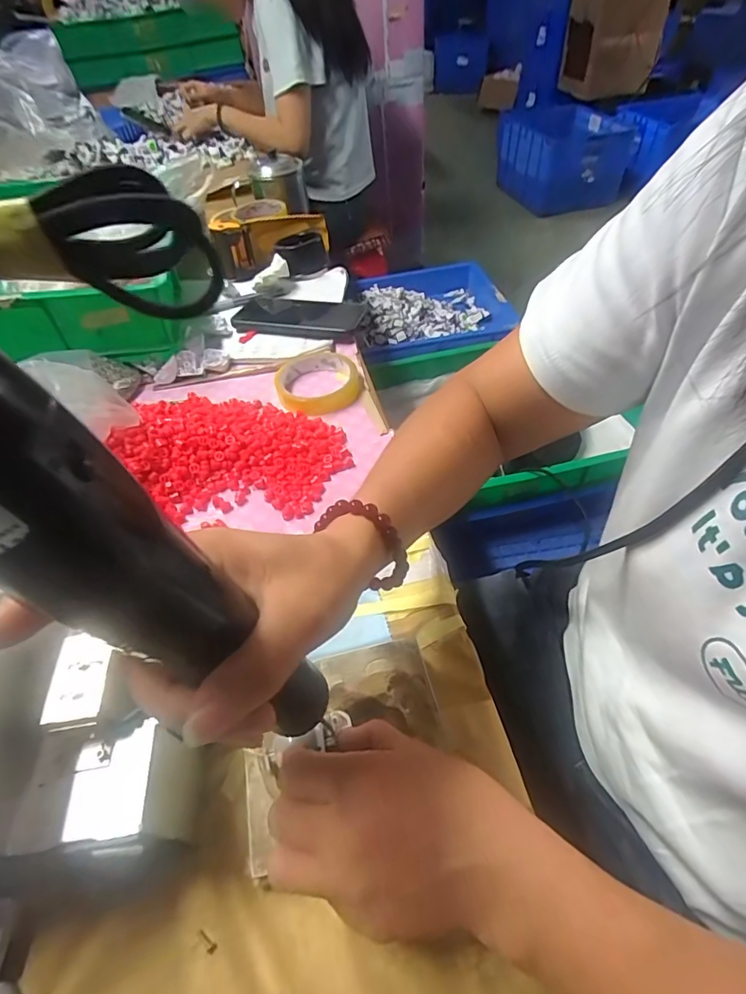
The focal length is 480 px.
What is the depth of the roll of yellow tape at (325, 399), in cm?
52.1
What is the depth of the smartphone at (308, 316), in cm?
61.9
